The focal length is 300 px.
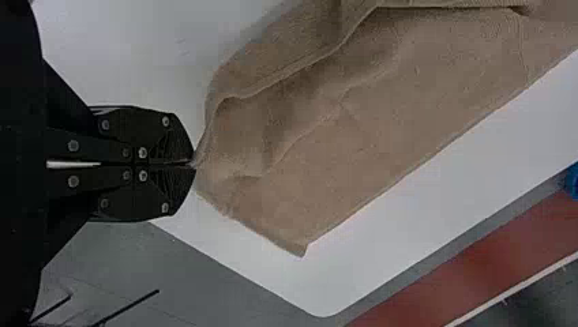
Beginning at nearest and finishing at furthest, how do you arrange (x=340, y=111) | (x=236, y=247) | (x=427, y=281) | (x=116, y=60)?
(x=116, y=60)
(x=340, y=111)
(x=236, y=247)
(x=427, y=281)

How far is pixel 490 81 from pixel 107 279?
1.910 metres

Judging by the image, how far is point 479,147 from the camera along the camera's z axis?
0.413m

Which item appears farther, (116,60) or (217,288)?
(217,288)

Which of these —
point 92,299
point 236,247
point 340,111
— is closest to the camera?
point 340,111

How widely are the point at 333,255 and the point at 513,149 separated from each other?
1.015 ft

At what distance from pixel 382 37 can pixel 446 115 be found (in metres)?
0.136

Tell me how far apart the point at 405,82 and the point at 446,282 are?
2.257 metres

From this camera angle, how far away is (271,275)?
475mm

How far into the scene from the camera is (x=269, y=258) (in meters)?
0.452

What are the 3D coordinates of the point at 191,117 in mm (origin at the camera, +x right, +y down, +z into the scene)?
(-110, -48, 319)

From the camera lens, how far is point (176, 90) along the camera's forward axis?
30.2 centimetres

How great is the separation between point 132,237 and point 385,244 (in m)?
1.400

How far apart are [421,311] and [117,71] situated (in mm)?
2629

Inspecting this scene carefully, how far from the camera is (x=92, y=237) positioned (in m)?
1.437

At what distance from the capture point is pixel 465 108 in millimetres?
360

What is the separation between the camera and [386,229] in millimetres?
466

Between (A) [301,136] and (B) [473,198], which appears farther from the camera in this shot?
(B) [473,198]

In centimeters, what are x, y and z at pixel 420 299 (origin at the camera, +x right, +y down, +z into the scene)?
(94.3, 101.7, 218.0)

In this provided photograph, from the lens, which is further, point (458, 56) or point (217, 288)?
point (217, 288)

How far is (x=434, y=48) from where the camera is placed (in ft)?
1.032

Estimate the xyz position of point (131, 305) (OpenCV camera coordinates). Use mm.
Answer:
(-953, 847, 1727)

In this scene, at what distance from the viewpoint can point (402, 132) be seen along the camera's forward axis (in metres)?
0.366
